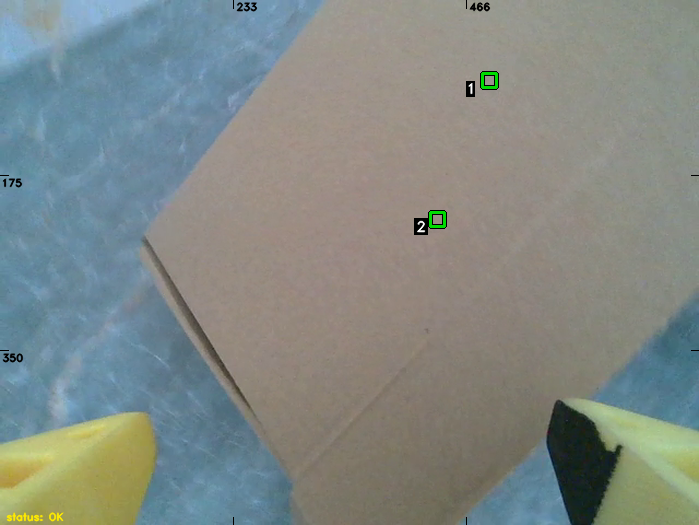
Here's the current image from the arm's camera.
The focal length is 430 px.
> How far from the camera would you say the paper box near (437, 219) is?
approx. 0.139 metres
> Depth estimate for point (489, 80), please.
approx. 0.141 metres
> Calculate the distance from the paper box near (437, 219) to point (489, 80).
approx. 0.050 metres
